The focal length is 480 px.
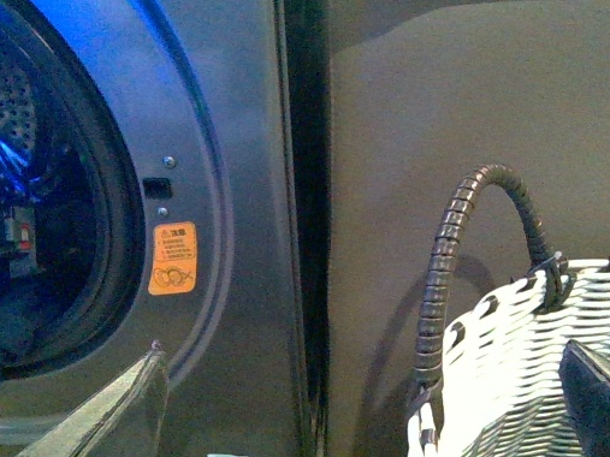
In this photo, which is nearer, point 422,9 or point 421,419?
point 421,419

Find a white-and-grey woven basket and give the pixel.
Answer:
[554,402]

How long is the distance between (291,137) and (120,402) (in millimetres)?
242

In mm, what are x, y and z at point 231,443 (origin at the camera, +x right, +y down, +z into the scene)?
(-68, 198, 432)

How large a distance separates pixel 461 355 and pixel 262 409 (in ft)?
0.720

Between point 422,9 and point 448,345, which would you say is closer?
point 448,345

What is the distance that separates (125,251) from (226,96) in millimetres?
145

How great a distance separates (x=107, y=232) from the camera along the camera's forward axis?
35.0cm

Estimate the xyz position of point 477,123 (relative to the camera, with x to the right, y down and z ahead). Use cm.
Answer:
(10.9, -6.6, 30.3)

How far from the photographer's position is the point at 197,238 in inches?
13.28

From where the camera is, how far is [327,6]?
0.934 ft

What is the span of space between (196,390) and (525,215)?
11.65 inches

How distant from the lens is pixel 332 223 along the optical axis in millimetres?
353

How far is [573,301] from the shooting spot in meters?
0.300

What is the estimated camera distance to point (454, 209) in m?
0.207

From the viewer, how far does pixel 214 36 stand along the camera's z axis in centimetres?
27.0

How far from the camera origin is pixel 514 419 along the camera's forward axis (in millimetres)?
346

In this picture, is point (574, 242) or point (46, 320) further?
point (46, 320)

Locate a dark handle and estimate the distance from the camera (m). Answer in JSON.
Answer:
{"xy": [445, 250], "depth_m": 0.200}
